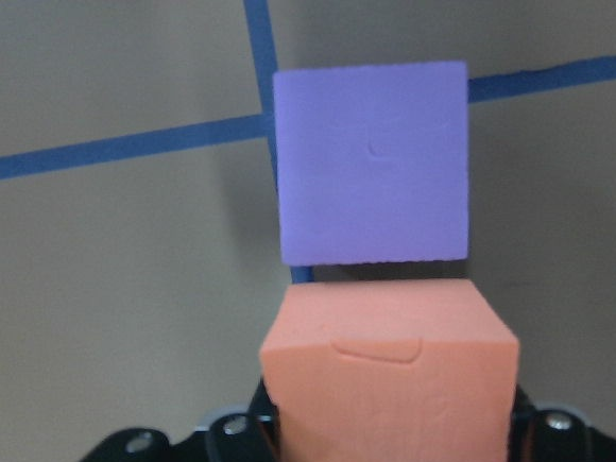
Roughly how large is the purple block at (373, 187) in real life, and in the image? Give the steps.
Real size: about 5.9 cm
Endpoints: (369, 67), (377, 261)
Size in the image = sqrt((377 - 369)^2 + (261 - 67)^2) = 194 px
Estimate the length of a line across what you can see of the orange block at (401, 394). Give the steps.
Real size: about 5.3 cm
Endpoints: (270, 394), (513, 394)
Size in the image = 513 - 270 = 243 px
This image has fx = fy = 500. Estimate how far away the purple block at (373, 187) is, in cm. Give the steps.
Depth = focal length * real size / size in the image = 500 * 5.9 / 194 = 15.2 cm
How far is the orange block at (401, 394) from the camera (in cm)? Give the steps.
Depth = focal length * real size / size in the image = 500 * 5.3 / 243 = 10.9 cm
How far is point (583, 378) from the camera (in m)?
0.227
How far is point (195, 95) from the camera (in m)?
0.213
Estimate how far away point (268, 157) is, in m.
0.216
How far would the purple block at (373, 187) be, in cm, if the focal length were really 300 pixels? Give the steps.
Depth = focal length * real size / size in the image = 300 * 5.9 / 194 = 9.1 cm
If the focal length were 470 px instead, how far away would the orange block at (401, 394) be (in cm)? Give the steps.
Depth = focal length * real size / size in the image = 470 * 5.3 / 243 = 10.3 cm
